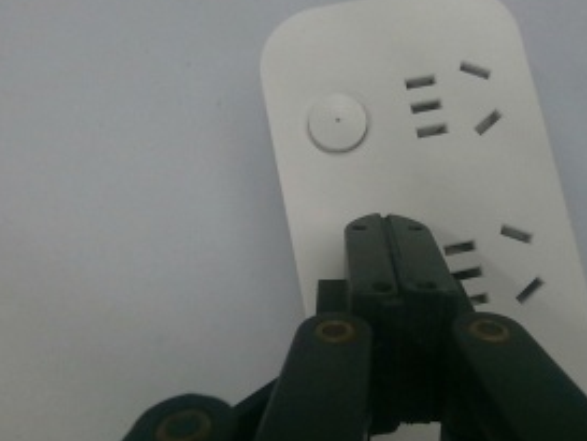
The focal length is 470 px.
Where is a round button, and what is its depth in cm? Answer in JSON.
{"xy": [338, 121], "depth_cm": 11.2}
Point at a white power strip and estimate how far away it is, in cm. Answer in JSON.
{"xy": [409, 132], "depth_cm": 11.2}
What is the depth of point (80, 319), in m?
0.138
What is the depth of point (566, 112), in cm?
14.9
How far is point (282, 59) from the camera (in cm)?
11.4
